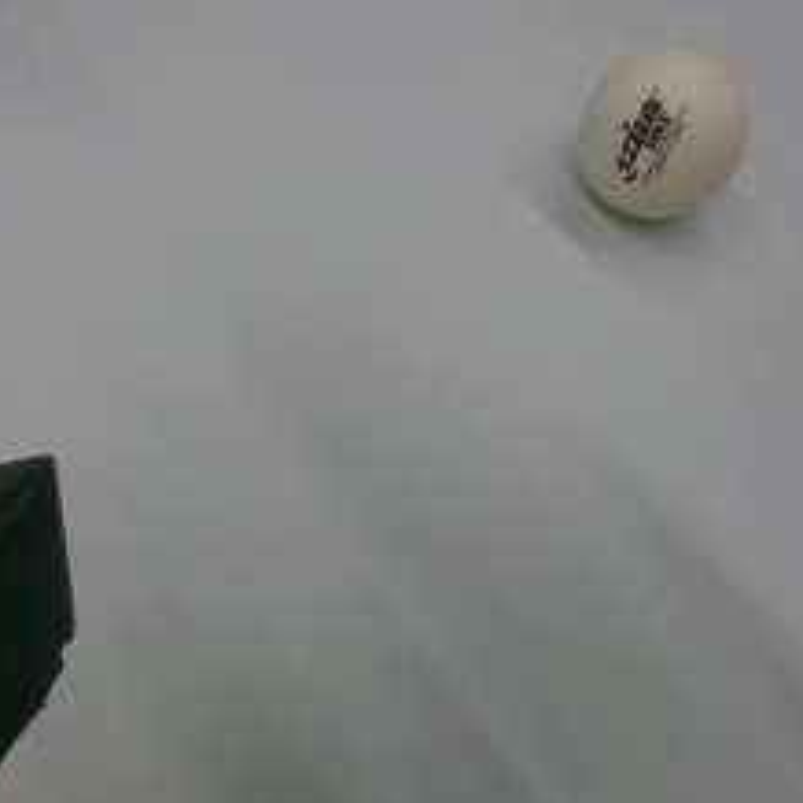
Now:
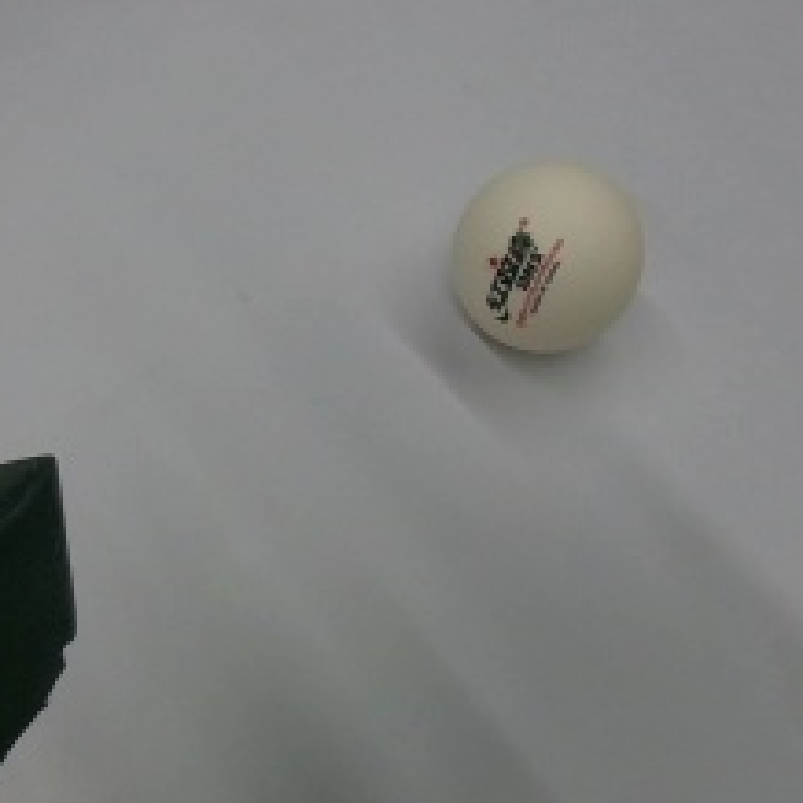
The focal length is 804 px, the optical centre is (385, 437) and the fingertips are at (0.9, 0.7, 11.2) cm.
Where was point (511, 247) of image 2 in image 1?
[643, 111]
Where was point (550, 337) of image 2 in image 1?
[663, 202]
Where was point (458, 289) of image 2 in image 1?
[582, 158]
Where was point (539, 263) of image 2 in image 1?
[667, 124]
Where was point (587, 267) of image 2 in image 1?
[706, 130]
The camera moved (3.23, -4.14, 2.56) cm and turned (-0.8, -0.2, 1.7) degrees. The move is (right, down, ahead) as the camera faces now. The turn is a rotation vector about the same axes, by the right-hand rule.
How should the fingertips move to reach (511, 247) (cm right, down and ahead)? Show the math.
Same point in image 1: (643, 111)
Lens distortion: small
Corrected for the turn = (643, 111) rotated by (0.8, 0.2, -1.7) degrees = (638, 90)
Parallax in y = 90 - 247 = -157 px
Pixels from centre = 90 - 437 = -347 px
Depth = (focal length × move down - pixels from centre × move ahead) / parallax = (804 × (-4.14) - (-347) × 2.56) / (-157) = (-3328.56 - (-888.32)) / (-157) = -2440.24 / (-157) = 15.5 cm
Right of the camera = (x - centre x) × depth / focal length = (511 - 385) × 15.5 / 804 = 2.4 cm
Down from the camera = (y - centre y) × depth / focal length = (247 - 437) × 15.5 / 804 = -3.7 cm
From the fingertips = (right, down, depth) - fingertips = (2.4, -3.7, 15.5) - (0.9, 0.7, 11.2) = (1.5, -4.4, 4.3) cm
Between the fingers? no
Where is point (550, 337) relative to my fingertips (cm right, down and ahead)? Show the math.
Same point in image 1: (663, 202)
Lens distortion: small
Corrected for the turn = (663, 202) rotated by (0.8, 0.2, -1.7) degrees = (660, 181)
Parallax in y = 181 - 337 = -156 px
Pixels from centre = 181 - 437 = -256 px
Depth = (focal length × move down - pixels from centre × move ahead) / parallax = (804 × (-4.14) - (-256) × 2.56) / (-156) = (-3328.56 - (-655.36)) / (-156) = -2673.2 / (-156) = 17.1 cm
Right of the camera = (x - centre x) × depth / focal length = (550 - 385) × 17.1 / 804 = 3.5 cm
Down from the camera = (y - centre y) × depth / focal length = (337 - 437) × 17.1 / 804 = -2.1 cm
From the fingertips = (right, down, depth) - fingertips = (3.5, -2.1, 17.1) - (0.9, 0.7, 11.2) = (2.6, -2.8, 5.9) cm
Between the fingers? no
